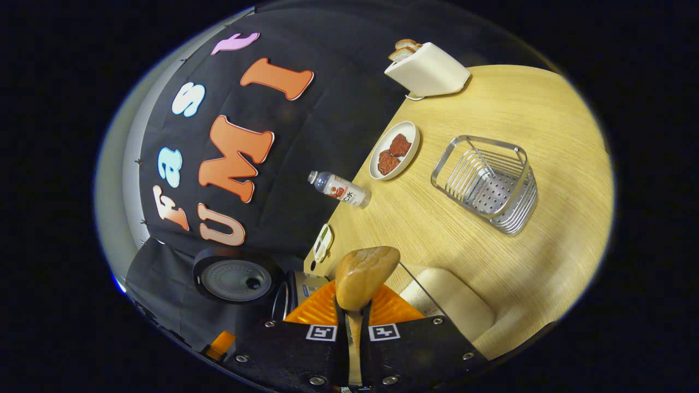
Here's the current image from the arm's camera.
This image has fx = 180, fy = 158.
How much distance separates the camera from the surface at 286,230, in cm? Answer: Looks like 80.7 cm.
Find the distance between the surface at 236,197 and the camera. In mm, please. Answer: Roughly 675 mm from the viewpoint.
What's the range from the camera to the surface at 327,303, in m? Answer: Depth: 0.093 m.
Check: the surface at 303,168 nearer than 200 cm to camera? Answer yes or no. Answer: yes
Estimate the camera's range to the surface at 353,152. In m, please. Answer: Roughly 0.672 m from the viewpoint.
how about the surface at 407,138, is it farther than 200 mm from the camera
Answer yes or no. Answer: yes
